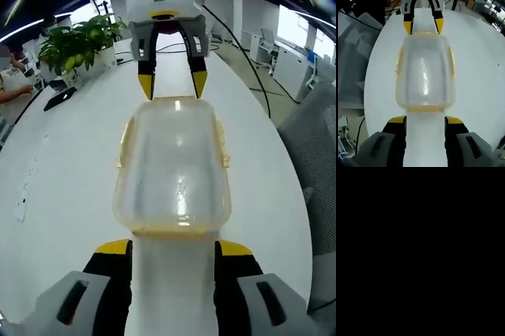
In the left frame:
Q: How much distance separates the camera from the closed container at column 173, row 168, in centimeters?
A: 22.3
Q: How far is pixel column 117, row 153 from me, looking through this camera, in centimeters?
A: 25.1
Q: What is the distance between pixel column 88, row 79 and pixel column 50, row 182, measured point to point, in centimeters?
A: 50.4
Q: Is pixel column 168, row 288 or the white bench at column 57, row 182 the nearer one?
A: pixel column 168, row 288
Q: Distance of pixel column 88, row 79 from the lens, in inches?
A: 19.5
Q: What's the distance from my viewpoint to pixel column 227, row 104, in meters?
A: 0.294
